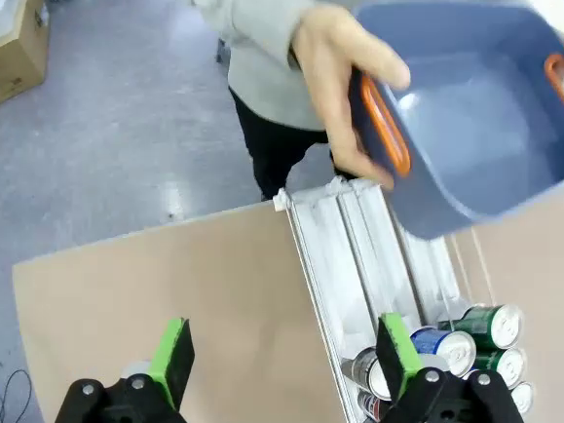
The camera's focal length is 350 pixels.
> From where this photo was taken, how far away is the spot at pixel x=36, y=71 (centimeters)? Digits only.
135.1
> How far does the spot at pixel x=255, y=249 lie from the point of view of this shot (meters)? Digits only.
0.466
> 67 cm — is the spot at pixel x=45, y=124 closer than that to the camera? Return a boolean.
False
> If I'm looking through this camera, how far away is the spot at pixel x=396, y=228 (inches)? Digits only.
19.3
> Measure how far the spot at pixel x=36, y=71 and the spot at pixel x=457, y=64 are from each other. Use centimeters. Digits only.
183.2
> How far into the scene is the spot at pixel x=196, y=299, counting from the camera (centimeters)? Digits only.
44.1
